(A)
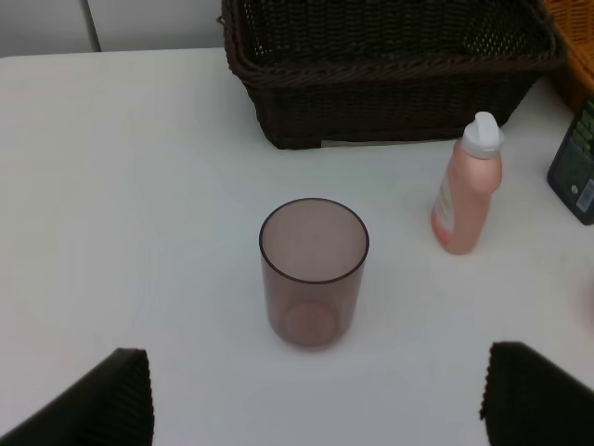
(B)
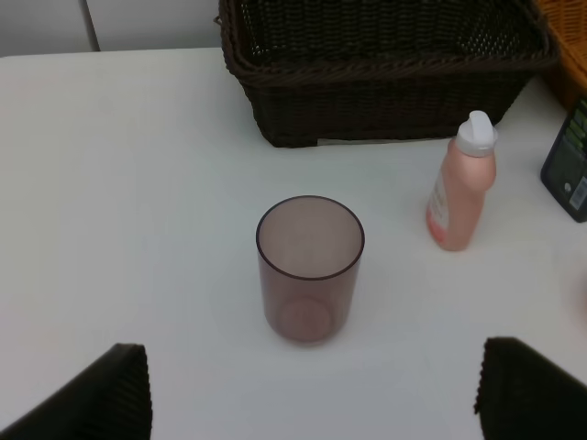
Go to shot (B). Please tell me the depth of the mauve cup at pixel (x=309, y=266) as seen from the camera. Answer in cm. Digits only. 41.3
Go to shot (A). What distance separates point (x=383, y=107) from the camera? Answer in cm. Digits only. 51.2
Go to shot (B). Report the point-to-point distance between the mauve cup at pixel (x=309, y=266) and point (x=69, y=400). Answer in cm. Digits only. 32.5
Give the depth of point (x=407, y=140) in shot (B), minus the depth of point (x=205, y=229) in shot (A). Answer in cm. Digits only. 8.0
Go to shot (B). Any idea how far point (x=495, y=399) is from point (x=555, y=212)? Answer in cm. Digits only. 43.8
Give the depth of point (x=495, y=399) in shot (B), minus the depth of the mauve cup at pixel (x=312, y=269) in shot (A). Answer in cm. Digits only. -29.9
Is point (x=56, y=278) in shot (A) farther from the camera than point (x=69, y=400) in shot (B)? yes
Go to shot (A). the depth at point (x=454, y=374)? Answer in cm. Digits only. 40.3
